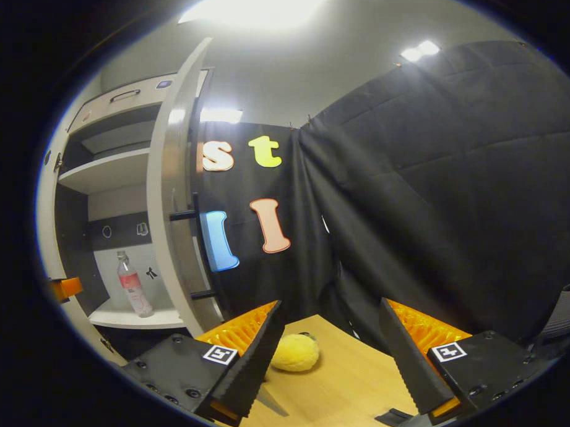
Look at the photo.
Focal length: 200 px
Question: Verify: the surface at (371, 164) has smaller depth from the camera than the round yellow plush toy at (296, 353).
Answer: no

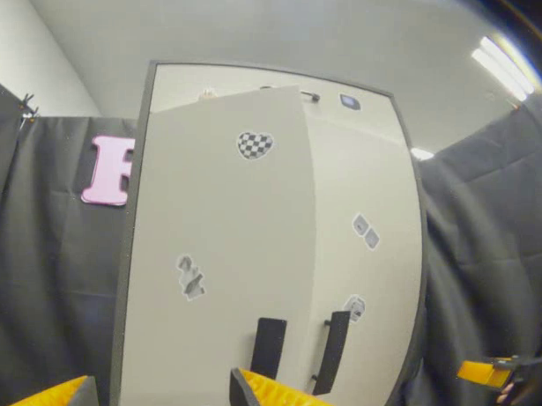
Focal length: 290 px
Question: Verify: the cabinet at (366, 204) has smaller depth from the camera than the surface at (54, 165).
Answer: yes

